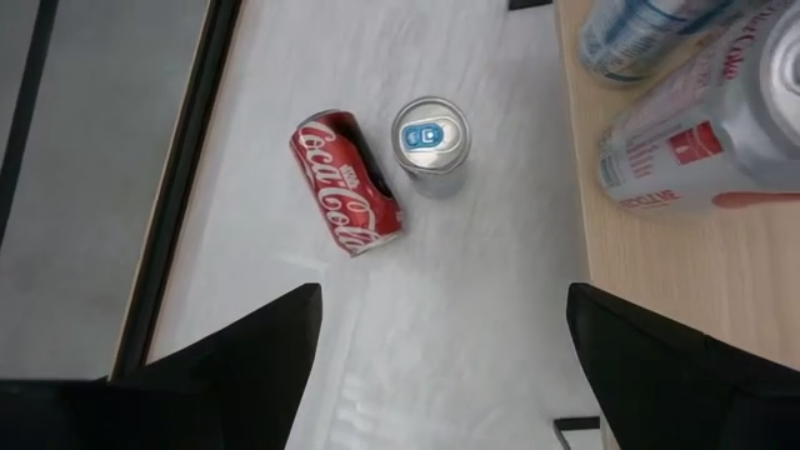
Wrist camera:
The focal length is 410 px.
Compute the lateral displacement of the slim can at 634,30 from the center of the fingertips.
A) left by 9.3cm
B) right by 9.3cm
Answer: B)
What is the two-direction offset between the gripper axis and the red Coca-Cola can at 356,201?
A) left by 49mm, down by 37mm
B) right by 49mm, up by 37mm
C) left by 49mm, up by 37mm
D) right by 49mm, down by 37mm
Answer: A)
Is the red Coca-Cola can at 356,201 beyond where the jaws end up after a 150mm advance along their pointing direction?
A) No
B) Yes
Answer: B)
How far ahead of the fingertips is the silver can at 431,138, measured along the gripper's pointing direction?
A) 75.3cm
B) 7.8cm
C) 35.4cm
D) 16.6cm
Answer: D)
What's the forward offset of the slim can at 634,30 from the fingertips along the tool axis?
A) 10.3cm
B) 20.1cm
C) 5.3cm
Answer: A)
